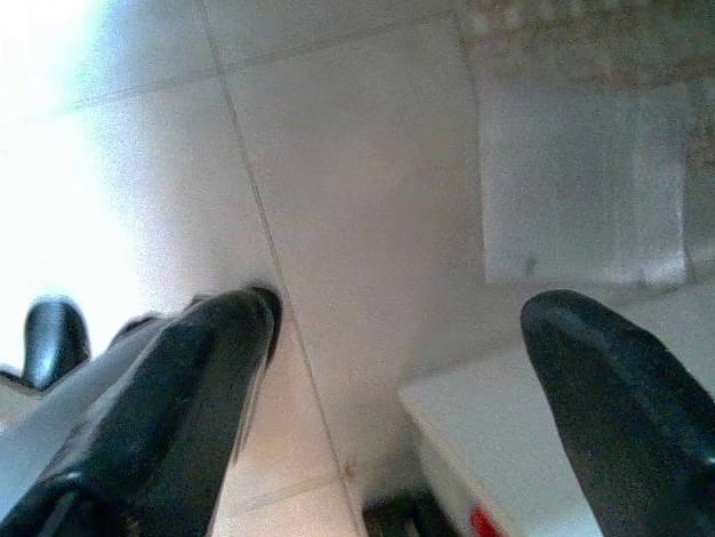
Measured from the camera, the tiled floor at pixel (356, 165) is 0.63 metres away.
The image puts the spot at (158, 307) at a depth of 0.61 metres.
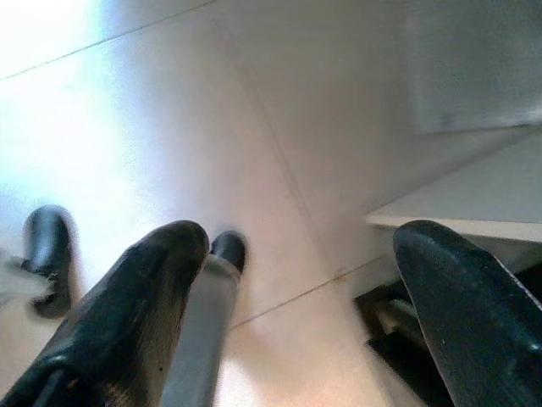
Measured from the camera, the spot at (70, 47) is 0.62 metres away.
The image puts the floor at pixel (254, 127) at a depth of 0.64 metres.
